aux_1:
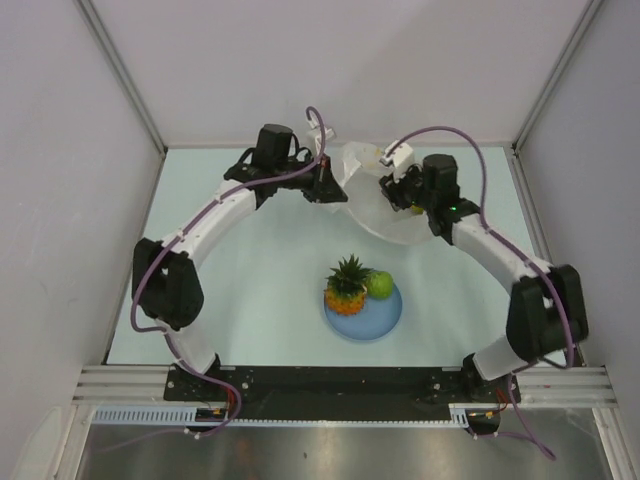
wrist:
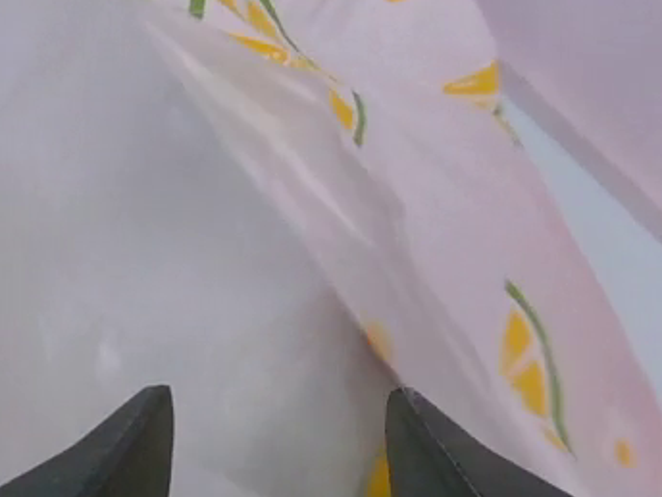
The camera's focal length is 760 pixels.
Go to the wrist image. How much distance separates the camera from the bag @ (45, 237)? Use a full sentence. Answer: The bag @ (45, 237) appears at a camera distance of 36.1 cm.
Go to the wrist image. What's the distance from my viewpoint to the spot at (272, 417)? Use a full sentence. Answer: The spot at (272, 417) is at a depth of 36.7 cm.
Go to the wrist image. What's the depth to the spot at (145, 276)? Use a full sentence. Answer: The camera's distance to the spot at (145, 276) comes out to 37.2 cm.
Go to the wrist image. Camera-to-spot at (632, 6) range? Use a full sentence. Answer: The depth of the spot at (632, 6) is 44.0 cm.
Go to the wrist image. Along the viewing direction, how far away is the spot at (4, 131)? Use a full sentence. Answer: The distance from the camera to the spot at (4, 131) is 37.5 cm.
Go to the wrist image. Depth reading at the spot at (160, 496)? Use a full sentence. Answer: Seen from the camera, the spot at (160, 496) lies at a depth of 13.1 cm.
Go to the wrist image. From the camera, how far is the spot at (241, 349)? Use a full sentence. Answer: The spot at (241, 349) lies at roughly 37.5 cm from the camera.
